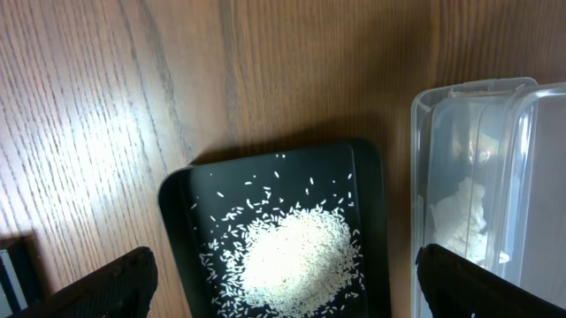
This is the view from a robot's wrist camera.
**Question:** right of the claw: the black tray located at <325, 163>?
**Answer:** Yes.

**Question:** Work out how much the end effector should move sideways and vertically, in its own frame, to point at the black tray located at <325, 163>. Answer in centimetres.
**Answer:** Right 3.9 cm, down 5.5 cm.

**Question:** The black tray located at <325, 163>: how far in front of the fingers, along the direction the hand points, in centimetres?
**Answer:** Approximately 17.9 cm.

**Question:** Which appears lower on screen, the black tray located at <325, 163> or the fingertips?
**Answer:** The fingertips.

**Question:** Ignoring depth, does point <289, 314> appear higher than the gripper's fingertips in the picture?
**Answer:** No.

